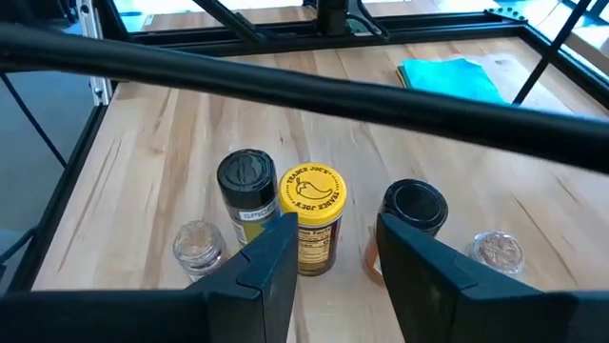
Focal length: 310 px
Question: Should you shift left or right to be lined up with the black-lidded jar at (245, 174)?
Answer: Left!

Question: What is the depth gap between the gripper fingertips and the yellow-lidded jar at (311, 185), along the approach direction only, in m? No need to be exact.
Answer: Looks like 0.11 meters.

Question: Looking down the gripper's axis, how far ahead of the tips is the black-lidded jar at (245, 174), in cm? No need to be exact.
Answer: 12 centimeters in the pointing direction.

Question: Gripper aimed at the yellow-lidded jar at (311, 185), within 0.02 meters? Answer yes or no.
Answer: No.

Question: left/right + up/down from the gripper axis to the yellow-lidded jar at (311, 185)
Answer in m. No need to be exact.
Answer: It's 0.01 meters to the left and 0.03 meters down in the gripper's frame.

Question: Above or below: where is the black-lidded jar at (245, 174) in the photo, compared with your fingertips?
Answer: The black-lidded jar at (245, 174) appears above the fingertips in the photo.

